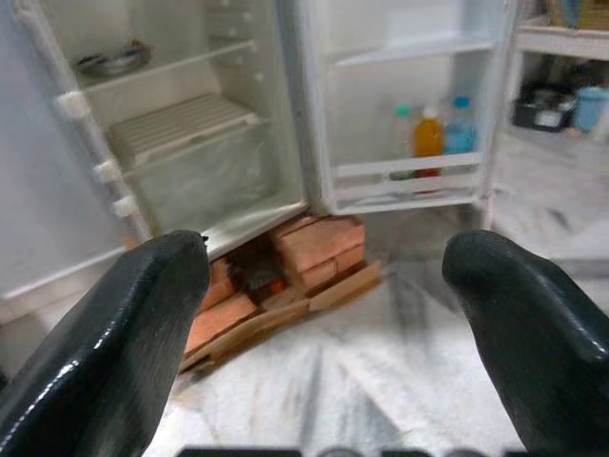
What is the distance between the camera and the fridge near (x=189, y=143)? Use inches. A rough figure will do.
34

Looking at this photo, what's the depth of the point at (x=484, y=172)? Use inches. A rough figure will do.
34

Tell me the distance from the viewpoint to the point at (x=485, y=64). Use inches. A rough figure will do.
30

How far apart, point to point, are the point at (x=485, y=64) and the fridge near (x=189, y=143)? Use inches. A rough figure will do.
25

The point at (x=185, y=170) nearer to the lens than the point at (x=52, y=286)? (yes/no)
Yes

